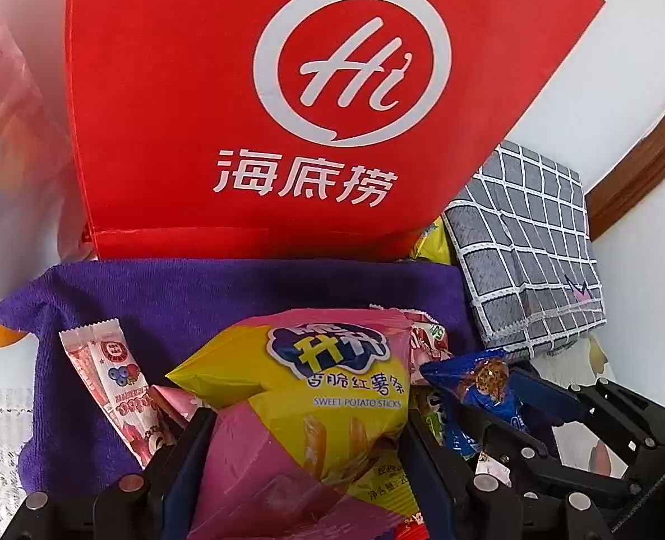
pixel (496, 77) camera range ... 13.9 centimeters.
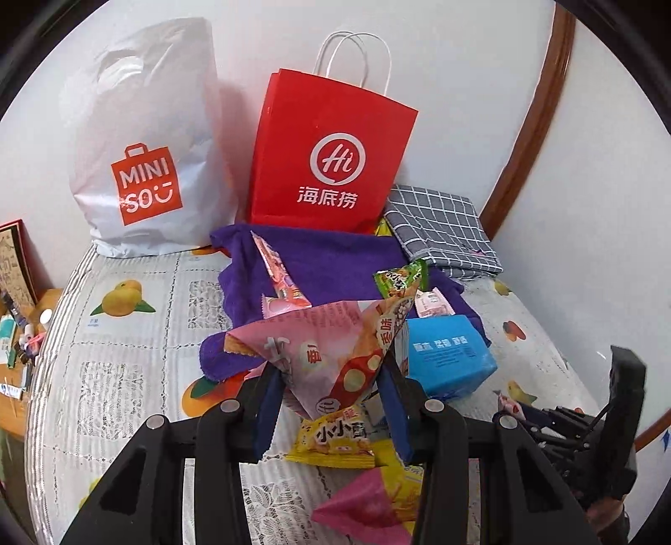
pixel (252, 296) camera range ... 28.4 centimeters.
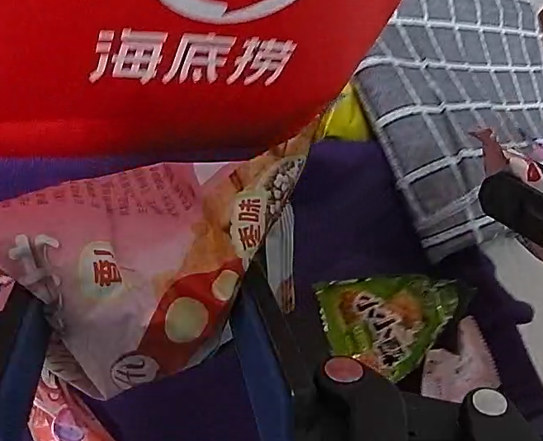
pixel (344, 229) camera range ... 31.1 centimeters.
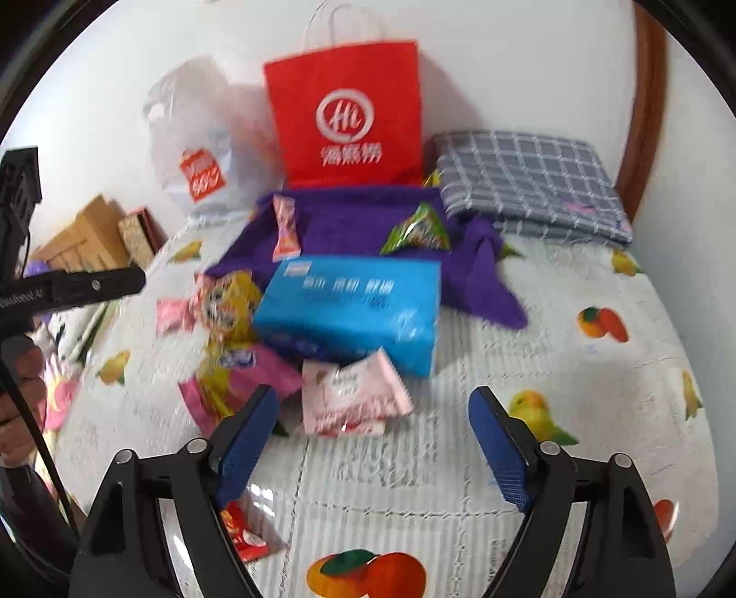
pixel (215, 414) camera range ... 18.7 centimeters.
